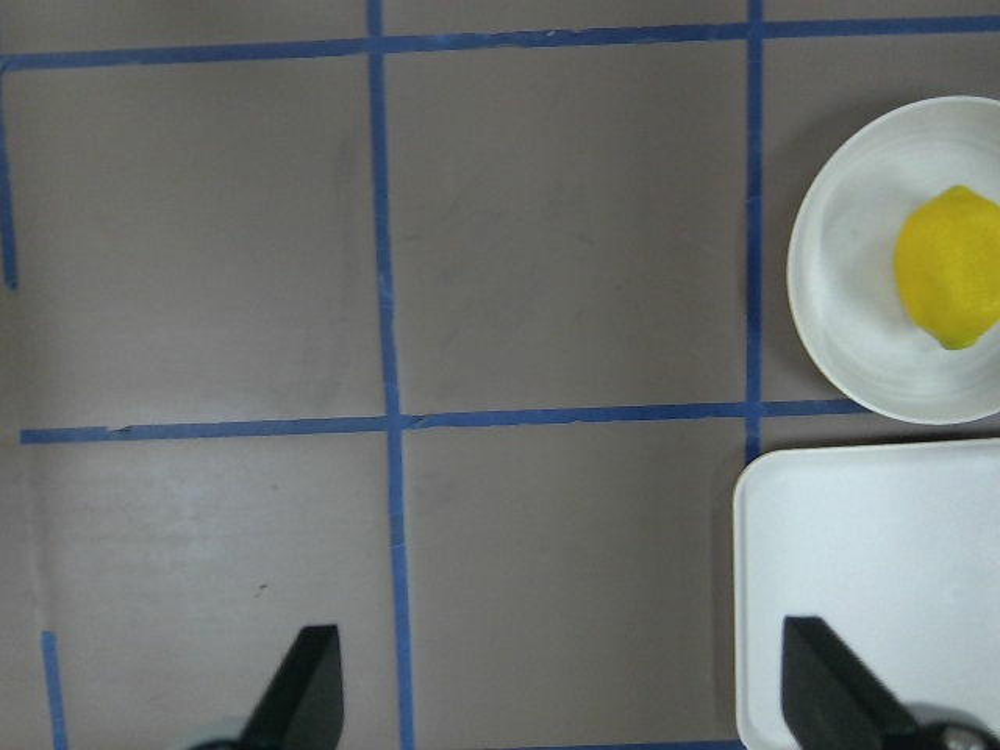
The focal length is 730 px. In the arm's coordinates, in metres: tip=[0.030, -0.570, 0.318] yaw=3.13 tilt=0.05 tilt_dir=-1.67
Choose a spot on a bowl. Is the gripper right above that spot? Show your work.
Bowl: at (928, 147)
Going straight down, the gripper lands at: (523, 436)
Error right in the picture ≈ 0.256 m
Error up in the picture ≈ 0.180 m
Picture right, in the arm's axes = (cos(yaw), sin(yaw)) = (cos(3.13), sin(3.13)) = (-1.000, 0.012)
Picture up, in the arm's axes = (-sin(yaw), cos(yaw)) = (-0.012, -1.000)
Move = error right × picture right + error up × picture up = 0.256 × (-1.000, 0.012) + 0.180 × (-0.012, -1.000) = (-0.258, -0.177) m
New position = tip + move = (0.030, -0.570) + (-0.258, -0.177) = (-0.228, -0.747) m
Distance to move = √((-0.258)² + (-0.177)²) = 0.313 m
Lined up (within 0.02 m)? 0.313 ≥ 0.02, so no
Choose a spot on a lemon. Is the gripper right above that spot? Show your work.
Lemon: at (949, 238)
Going straight down, the gripper lands at: (523, 436)
Error right in the picture ≈ 0.243 m
Error up in the picture ≈ 0.119 m
Picture right, in the arm's axes = (cos(yaw), sin(yaw)) = (cos(3.13), sin(3.13)) = (-1.000, 0.012)
Picture up, in the arm's axes = (-sin(yaw), cos(yaw)) = (-0.012, -1.000)
Move = error right × picture right + error up × picture up = 0.243 × (-1.000, 0.012) + 0.119 × (-0.012, -1.000) = (-0.244, -0.116) m
New position = tip + move = (0.030, -0.570) + (-0.244, -0.116) = (-0.214, -0.686) m
Distance to move = √((-0.244)² + (-0.116)²) = 0.270 m
Lined up (within 0.02 m)? 0.270 ≥ 0.02, so no
